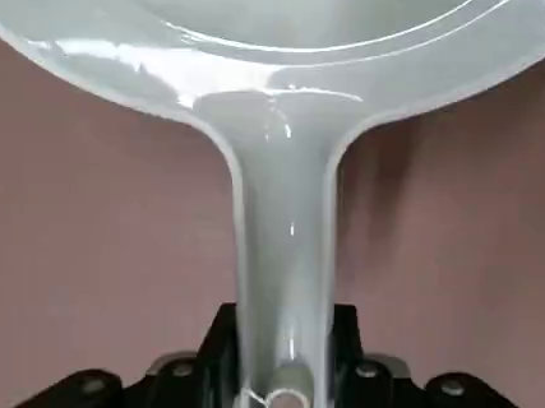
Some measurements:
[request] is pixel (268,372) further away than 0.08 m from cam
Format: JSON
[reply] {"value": true}
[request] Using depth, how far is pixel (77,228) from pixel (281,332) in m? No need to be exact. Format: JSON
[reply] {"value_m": 0.15}
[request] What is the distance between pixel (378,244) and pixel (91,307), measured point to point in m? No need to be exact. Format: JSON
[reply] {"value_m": 0.15}
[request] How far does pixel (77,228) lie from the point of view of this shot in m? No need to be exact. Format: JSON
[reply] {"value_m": 0.26}
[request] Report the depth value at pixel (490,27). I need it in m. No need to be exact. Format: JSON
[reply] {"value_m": 0.14}
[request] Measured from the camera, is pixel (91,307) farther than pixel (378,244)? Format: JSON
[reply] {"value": true}
